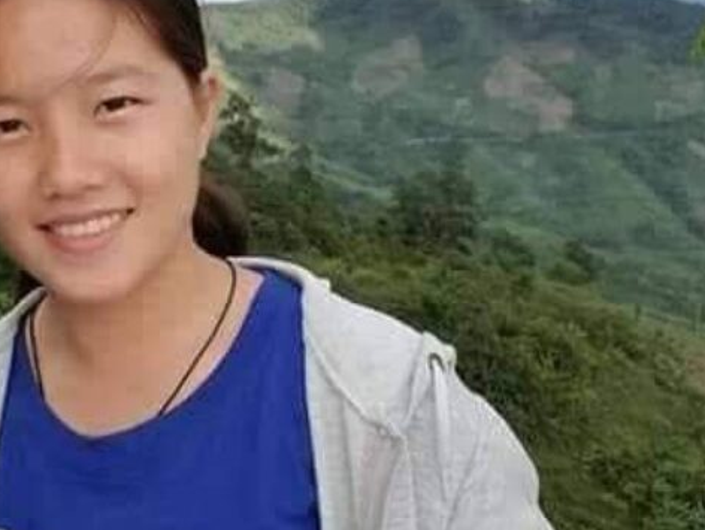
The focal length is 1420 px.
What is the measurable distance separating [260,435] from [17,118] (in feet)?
1.45

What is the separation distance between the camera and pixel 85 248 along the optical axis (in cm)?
156

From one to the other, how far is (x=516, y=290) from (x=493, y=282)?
5.46ft

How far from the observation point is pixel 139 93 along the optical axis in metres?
1.56

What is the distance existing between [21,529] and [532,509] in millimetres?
561

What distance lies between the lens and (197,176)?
5.57 ft

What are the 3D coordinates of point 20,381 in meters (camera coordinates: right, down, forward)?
(-0.39, 0.14, 1.65)

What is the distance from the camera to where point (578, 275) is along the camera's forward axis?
64.5m

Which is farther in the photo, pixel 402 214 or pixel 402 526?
pixel 402 214

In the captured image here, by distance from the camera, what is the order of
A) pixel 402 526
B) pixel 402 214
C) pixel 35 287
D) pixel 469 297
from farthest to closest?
pixel 402 214
pixel 469 297
pixel 35 287
pixel 402 526

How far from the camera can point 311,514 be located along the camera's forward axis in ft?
5.02

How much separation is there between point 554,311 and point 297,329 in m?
46.0

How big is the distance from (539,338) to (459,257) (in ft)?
43.1

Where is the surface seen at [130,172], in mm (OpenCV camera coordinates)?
(-244, -102, 1544)

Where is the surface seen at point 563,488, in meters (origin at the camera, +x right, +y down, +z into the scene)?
(5.12, 5.45, 35.82)

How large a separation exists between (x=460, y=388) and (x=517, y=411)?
36066 mm

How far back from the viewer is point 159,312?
164 centimetres

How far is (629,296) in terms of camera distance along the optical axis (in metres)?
78.4

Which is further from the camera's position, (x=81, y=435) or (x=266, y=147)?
(x=266, y=147)

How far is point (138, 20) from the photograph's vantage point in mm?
1564

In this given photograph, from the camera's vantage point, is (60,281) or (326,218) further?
(326,218)

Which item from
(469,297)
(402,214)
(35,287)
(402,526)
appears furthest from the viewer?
(402,214)

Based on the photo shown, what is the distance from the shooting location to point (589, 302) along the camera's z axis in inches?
2132
